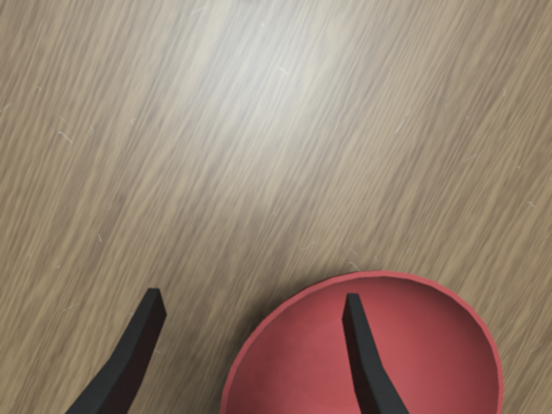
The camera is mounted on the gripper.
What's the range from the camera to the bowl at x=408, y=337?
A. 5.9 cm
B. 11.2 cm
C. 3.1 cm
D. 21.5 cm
D
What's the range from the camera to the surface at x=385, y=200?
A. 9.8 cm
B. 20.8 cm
B
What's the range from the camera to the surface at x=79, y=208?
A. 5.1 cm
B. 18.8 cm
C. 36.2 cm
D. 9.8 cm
B
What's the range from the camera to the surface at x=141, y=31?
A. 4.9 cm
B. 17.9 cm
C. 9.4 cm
B
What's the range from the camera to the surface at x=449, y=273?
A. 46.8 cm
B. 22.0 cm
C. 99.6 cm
B
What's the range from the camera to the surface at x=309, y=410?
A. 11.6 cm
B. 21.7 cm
B
